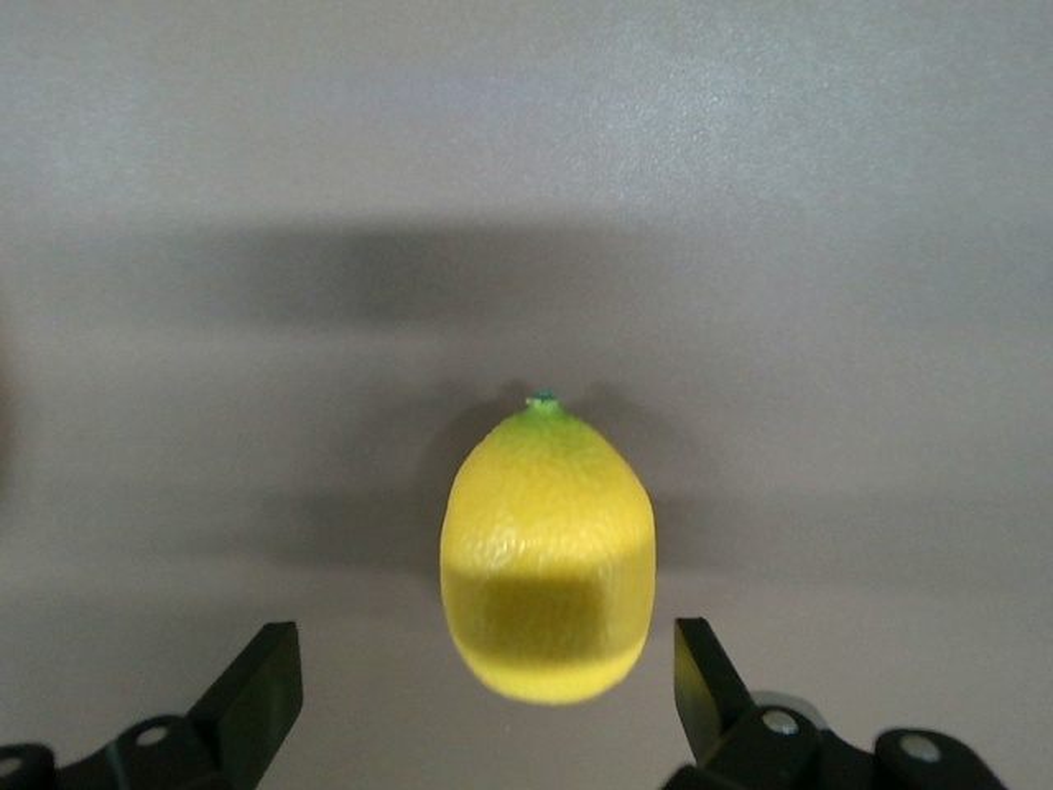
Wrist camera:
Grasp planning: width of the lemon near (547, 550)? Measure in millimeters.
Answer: Roughly 58 mm.
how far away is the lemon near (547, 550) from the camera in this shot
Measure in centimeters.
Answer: The camera is 16.0 cm from the lemon near (547, 550).
